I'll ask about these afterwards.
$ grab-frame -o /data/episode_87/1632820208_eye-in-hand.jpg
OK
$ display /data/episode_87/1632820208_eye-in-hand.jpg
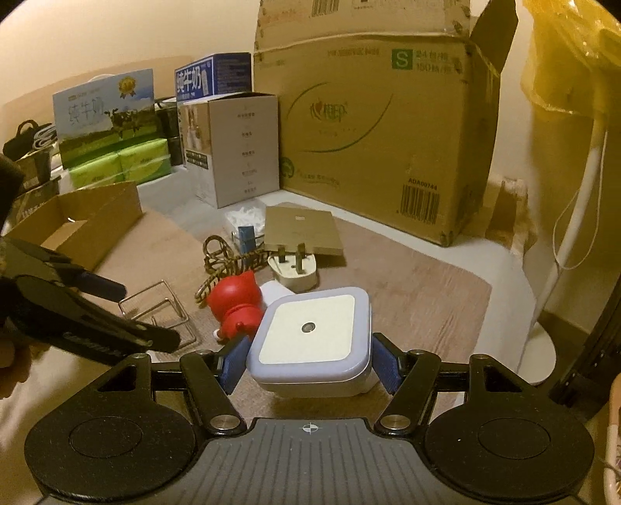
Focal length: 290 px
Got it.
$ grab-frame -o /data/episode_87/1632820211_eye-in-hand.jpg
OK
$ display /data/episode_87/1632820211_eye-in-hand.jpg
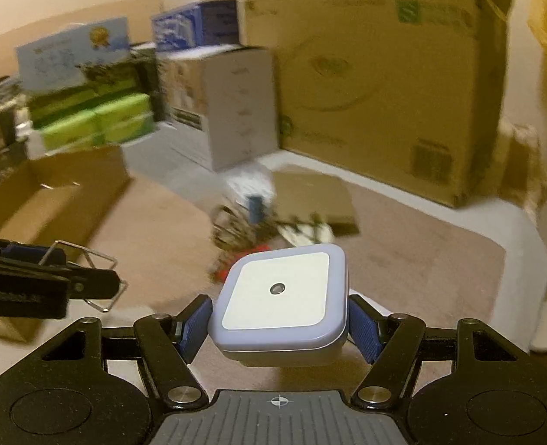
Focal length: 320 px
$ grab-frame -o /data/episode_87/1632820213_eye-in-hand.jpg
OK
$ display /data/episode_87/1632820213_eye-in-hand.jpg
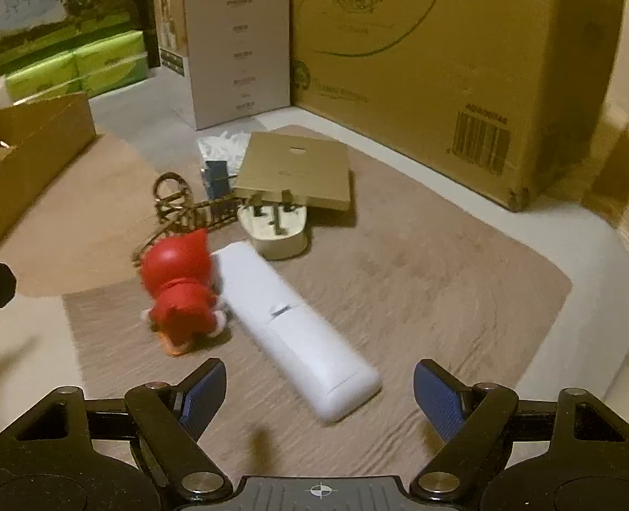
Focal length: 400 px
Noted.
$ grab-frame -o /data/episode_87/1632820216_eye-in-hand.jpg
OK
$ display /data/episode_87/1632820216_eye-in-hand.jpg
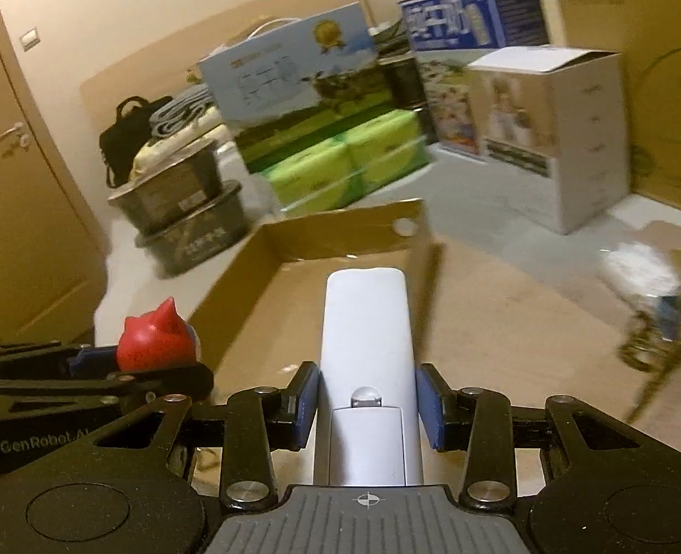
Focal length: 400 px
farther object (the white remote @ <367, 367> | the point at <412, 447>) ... white remote @ <367, 367>
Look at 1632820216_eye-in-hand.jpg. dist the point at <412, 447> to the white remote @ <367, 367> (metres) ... 0.034
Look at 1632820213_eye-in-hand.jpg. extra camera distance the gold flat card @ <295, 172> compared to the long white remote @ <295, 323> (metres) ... 0.092
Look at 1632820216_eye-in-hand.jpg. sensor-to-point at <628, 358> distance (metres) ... 0.254
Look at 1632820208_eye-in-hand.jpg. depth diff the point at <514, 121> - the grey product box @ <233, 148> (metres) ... 0.192
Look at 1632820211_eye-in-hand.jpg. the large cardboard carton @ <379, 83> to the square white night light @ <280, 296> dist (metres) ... 0.339
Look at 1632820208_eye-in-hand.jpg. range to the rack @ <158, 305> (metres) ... 0.267
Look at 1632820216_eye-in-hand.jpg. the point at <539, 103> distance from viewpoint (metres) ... 0.332
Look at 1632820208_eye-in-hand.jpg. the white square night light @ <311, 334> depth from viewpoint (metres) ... 0.134
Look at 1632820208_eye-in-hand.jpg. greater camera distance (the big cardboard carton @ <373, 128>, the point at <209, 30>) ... point at <209, 30>
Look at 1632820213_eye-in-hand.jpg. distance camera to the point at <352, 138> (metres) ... 0.426
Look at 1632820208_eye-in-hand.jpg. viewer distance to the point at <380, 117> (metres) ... 0.335
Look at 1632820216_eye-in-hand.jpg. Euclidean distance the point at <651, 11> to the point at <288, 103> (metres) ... 0.510
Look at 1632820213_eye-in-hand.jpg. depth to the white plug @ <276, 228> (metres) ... 0.277
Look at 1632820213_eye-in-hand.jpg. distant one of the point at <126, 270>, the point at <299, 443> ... point at <126, 270>
